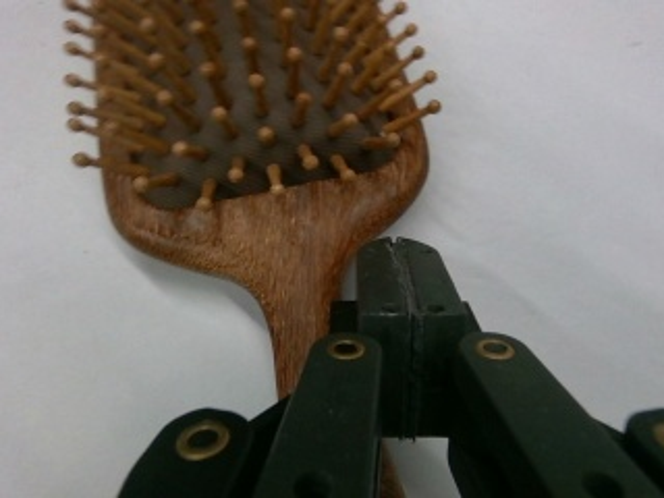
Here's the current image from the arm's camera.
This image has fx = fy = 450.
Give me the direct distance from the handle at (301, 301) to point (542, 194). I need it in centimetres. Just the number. 8.2
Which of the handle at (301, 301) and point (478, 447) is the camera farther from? handle at (301, 301)
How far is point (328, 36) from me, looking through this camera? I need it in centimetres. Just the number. 10.7
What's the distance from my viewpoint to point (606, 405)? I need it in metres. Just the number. 0.109
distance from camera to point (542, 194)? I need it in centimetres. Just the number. 13.0
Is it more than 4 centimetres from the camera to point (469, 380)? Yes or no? yes
